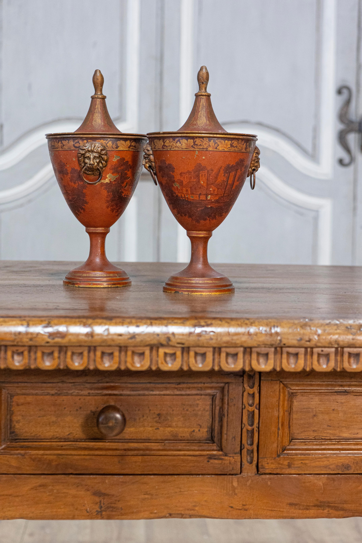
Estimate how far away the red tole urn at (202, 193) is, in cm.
191.2
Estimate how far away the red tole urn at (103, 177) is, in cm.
196.3
